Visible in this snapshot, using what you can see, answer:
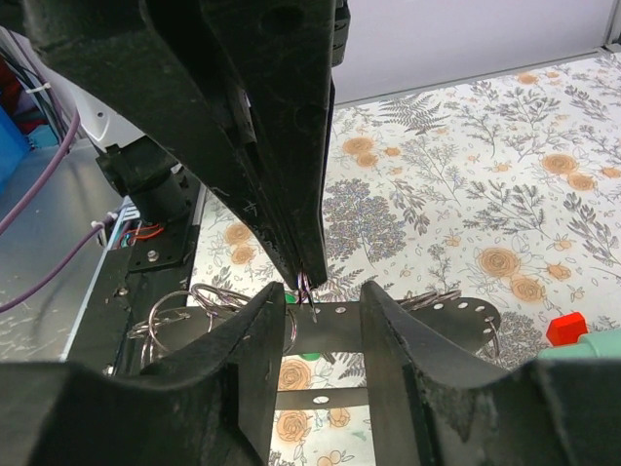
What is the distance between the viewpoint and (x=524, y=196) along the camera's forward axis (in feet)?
1.576

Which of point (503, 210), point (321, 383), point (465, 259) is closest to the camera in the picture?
point (321, 383)

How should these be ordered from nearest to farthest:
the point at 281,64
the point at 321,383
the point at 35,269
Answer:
the point at 281,64, the point at 321,383, the point at 35,269

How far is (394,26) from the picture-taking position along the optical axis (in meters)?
0.724

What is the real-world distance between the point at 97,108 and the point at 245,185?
38.2 centimetres

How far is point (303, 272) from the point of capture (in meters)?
0.154

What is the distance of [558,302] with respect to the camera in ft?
1.240

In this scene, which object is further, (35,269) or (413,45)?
(413,45)

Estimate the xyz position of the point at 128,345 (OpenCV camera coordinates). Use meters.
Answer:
(-0.190, 0.117, 0.442)

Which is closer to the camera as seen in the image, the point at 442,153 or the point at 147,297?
the point at 147,297

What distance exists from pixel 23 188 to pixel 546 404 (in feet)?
2.815

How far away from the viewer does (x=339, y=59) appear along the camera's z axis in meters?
0.146

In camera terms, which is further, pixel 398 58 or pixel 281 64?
pixel 398 58

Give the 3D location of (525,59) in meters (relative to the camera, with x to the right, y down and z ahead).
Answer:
(0.404, -0.324, 0.775)

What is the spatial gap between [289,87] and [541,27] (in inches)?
32.86

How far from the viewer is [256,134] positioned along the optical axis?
0.359 ft

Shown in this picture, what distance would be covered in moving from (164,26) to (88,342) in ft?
1.499

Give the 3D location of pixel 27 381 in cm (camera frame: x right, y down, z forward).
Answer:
(-2.3, 1.2, 3.4)

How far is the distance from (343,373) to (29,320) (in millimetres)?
380

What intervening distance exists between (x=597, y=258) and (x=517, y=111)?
286 millimetres

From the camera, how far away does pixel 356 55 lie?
29.71 inches

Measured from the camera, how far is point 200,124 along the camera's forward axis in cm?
10.1

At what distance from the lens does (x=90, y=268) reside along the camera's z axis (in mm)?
543
